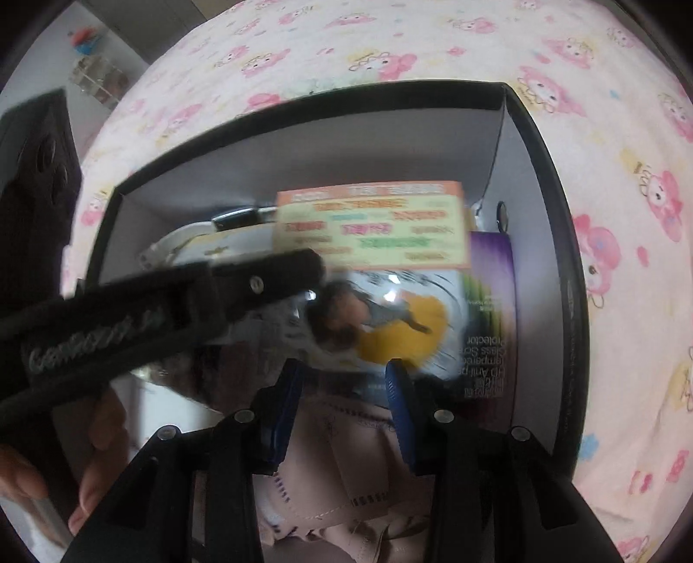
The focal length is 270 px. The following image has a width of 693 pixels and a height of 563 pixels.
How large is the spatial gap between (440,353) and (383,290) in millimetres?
41

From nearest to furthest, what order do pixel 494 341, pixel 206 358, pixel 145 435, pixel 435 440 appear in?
pixel 435 440, pixel 494 341, pixel 206 358, pixel 145 435

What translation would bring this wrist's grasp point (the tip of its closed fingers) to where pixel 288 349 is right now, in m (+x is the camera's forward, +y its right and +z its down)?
(0.004, -0.029, -0.009)

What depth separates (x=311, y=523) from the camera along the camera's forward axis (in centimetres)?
9.2

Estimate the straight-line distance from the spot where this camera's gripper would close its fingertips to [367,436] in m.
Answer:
0.036

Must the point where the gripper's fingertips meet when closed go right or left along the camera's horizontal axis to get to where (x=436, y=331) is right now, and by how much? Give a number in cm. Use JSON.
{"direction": "right", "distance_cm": 4.3}

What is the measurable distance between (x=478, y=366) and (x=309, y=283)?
87mm

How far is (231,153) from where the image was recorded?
0.138 metres

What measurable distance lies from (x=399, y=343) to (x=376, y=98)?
0.117 metres

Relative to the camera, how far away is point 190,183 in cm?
16.6

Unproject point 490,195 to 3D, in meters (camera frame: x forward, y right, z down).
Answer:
(0.144, 0.096, -0.065)

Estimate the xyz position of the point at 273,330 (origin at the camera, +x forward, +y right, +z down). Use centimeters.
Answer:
(13.8, -3.7, 1.8)

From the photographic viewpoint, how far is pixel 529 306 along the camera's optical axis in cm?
9.7

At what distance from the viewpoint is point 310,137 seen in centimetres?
12.7

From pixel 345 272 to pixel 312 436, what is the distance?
3.23 inches

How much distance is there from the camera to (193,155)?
0.450 feet

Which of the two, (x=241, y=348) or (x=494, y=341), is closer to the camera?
(x=494, y=341)

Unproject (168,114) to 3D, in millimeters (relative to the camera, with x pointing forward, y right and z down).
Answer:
(335, -328, -343)

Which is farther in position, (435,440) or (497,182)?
(497,182)

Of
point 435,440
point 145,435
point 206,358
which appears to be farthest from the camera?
point 145,435

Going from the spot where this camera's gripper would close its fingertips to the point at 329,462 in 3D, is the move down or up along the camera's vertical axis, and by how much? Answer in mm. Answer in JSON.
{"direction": "down", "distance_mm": 39}

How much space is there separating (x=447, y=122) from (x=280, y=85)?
0.259 meters

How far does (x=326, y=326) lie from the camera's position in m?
0.130

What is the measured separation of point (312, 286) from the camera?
108 mm

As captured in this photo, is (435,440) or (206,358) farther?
(206,358)

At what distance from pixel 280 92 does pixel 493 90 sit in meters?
0.261

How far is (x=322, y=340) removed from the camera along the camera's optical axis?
0.424 feet
